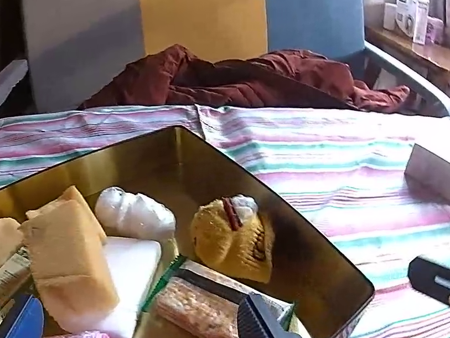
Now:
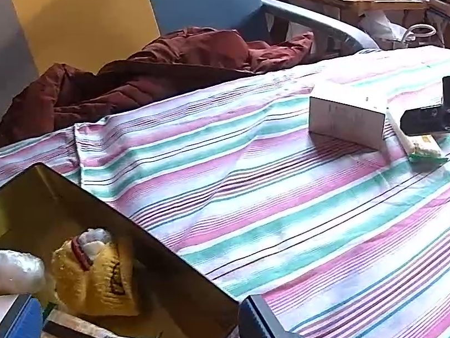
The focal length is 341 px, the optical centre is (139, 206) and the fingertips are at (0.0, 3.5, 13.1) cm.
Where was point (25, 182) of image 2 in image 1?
[159, 140]
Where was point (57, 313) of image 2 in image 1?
[194, 265]
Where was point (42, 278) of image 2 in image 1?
[173, 232]
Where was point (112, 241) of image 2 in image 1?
[257, 211]
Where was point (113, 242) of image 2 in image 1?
[258, 213]
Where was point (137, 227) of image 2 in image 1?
[285, 205]
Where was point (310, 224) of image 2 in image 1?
[400, 247]
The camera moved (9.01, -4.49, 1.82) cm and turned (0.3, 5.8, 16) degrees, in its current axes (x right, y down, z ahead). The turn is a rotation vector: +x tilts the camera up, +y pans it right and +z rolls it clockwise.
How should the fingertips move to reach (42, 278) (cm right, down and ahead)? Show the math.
Same point in image 1: (173, 232)
Lens distortion: small
With the camera's turn undone = (173, 232) rotated by (-0.3, -5.8, -16) degrees = (145, 228)
Disparity in x = 145 - 42 = 103 px
Pixels from centre = 145 - 139 = 6 px
Depth = (focal length * move right - pixels from centre * move ahead) / disparity = (341 * 9.01 - 6 * 1.82) / 103 = (3072.41 - 10.92) / 103 = 3061.49 / 103 = 29.7 cm
Right of the camera ≈ -8.8 cm
Down from the camera ≈ 6.6 cm
Offset = (right, down, depth) - fingertips = (-8.8, 6.6, 29.7) - (0.0, 3.5, 13.1) = (-8.8, 3.1, 16.6) cm
Is that point where the fingertips would close? no
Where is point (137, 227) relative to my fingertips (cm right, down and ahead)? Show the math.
Same point in image 1: (285, 205)
Lens distortion: too large to triangulate
Depth by eye ≈ 24.9 cm
Right of the camera = (x - centre x) * depth / focal length = (137 - 139) * 24.9 / 341 = -0.1 cm
Down from the camera = (y - centre y) * depth / focal length = (227 - 206) * 24.9 / 341 = 1.5 cm
Offset = (right, down, depth) - fingertips = (-0.1, 1.5, 24.9) - (0.0, 3.5, 13.1) = (-0.1, -2.0, 11.8) cm
Is that point where the fingertips would close? no
